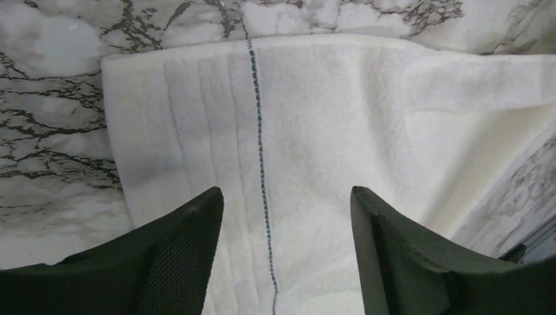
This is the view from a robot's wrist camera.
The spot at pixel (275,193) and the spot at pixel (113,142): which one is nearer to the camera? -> The spot at pixel (113,142)
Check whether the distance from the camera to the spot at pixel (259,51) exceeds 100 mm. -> Yep
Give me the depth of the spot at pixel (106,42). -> Approximately 134 mm
